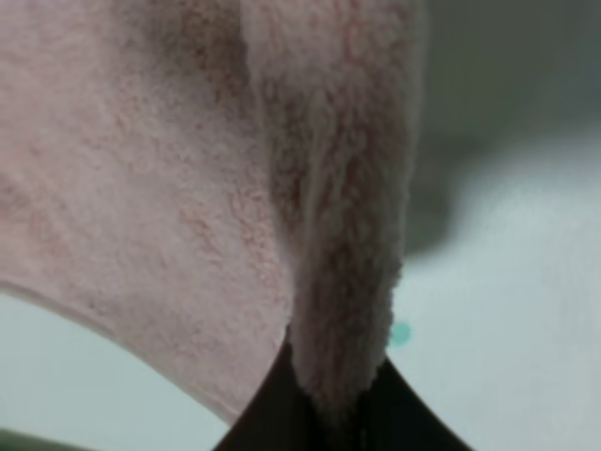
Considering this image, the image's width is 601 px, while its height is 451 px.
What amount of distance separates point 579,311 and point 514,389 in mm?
34

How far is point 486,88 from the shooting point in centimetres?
12.6

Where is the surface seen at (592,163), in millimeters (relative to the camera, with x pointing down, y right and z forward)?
(-13, 64, 127)

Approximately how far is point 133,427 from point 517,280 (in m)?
0.167

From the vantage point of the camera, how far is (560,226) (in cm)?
13.6

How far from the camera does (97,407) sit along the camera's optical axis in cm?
23.6

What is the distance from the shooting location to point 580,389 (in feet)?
0.525

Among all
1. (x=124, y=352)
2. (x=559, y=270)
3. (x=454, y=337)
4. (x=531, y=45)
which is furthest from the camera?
(x=124, y=352)

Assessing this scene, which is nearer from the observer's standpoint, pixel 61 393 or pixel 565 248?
pixel 565 248

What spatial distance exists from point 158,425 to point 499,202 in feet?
0.535

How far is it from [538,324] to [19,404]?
0.715ft

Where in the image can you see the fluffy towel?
(169, 188)

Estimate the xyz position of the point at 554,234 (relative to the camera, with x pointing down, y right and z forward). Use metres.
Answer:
(0.003, 0.061, 0.138)

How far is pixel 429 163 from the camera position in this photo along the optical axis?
0.452ft

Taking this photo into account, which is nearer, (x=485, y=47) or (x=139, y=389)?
(x=485, y=47)

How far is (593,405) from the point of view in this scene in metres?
0.162

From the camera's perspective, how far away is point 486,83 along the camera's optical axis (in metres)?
0.125

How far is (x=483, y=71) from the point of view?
4.88 inches
